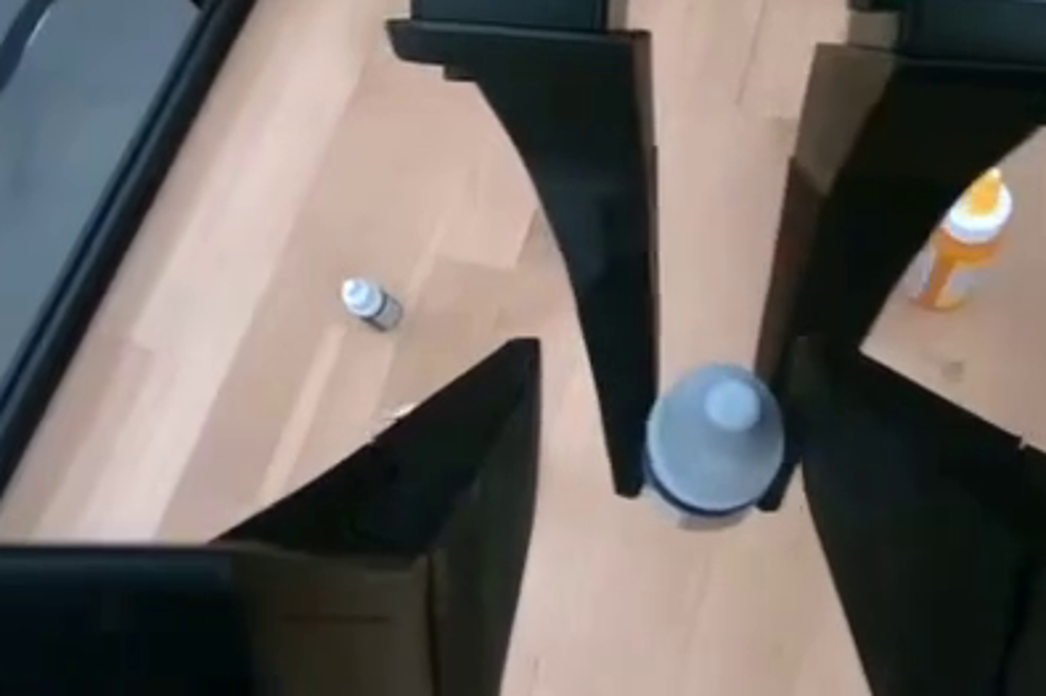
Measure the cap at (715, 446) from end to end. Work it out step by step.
Actual size ≈ 1.9 cm
Edge pixels: (708, 367), (723, 517)
Apparent size = √((723 - 708)² + (517 - 367)²) = 151 px
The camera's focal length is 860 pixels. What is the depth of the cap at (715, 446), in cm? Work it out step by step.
Distance from the camera = focal length · actual size / apparent size = 860 · 1.9 / 151 = 10.8 cm
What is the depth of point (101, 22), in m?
1.83
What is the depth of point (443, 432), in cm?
7.6
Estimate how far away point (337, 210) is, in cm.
50.5
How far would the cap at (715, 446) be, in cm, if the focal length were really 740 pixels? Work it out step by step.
Distance from the camera = focal length · actual size / apparent size = 740 · 1.9 / 151 = 9.3 cm
